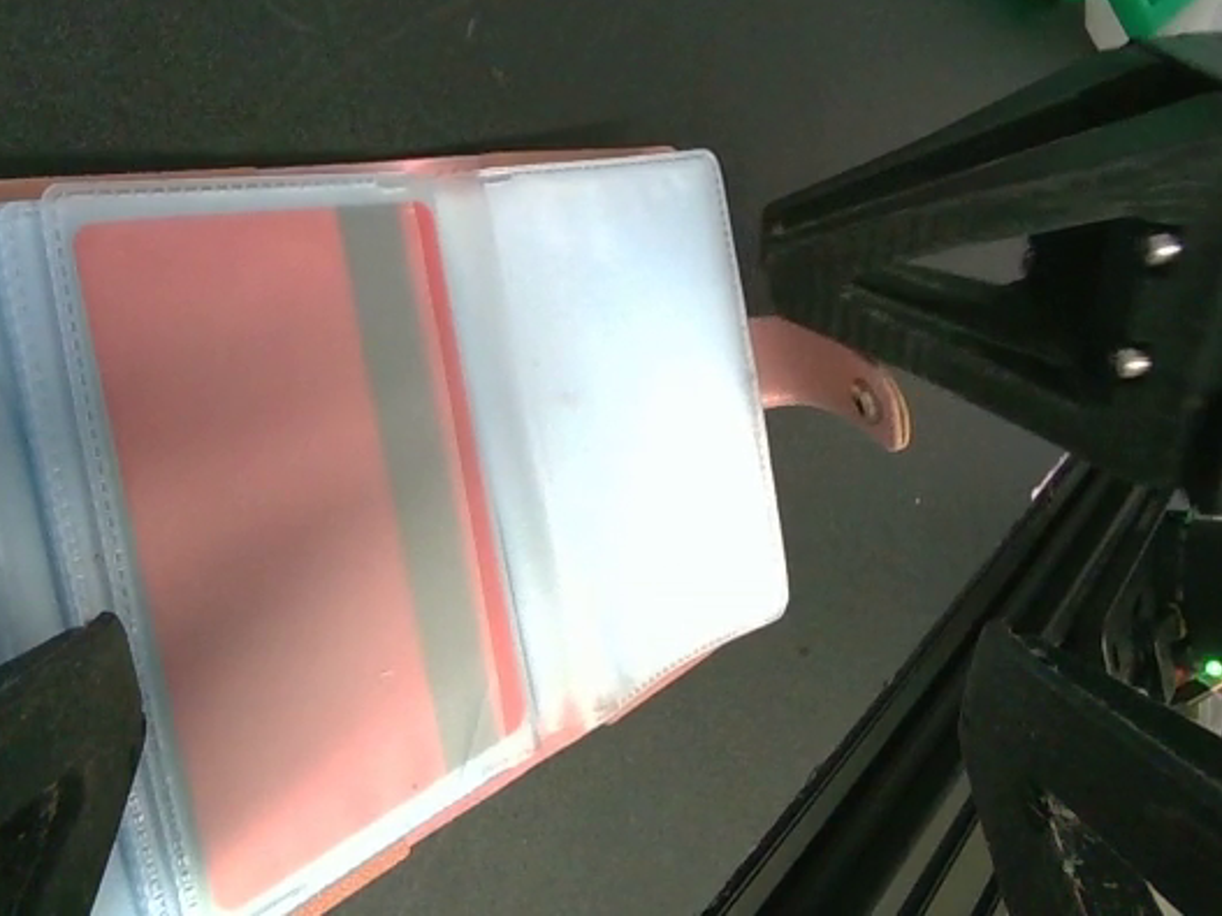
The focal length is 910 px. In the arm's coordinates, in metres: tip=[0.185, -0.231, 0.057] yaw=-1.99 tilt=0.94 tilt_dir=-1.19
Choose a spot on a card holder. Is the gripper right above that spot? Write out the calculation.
Card holder: pixel (397, 453)
Spot straight below the gripper: (352, 643)
Error right in the picture ≈ 0.006 m
Error up in the picture ≈ 0.027 m
Picture right, in the arm's axes = (cos(yaw), sin(yaw)) = (cos(-1.99), sin(-1.99)) = (-0.407, -0.913)
Picture up, in the arm's axes = (-sin(yaw), cos(yaw)) = (0.913, -0.407)
Move = error right · picture right + error up · picture up = 0.006 · (-0.407, -0.913) + 0.027 · (0.913, -0.407) = (0.022, -0.016) m
New position = tip + move = (0.185, -0.231) + (0.022, -0.016) = (0.207, -0.247) m
Length of the move = √(0.022² + (-0.016)²) = 0.027 m
Lined up (within 0.02 m)? 0.027 ≥ 0.02, so no
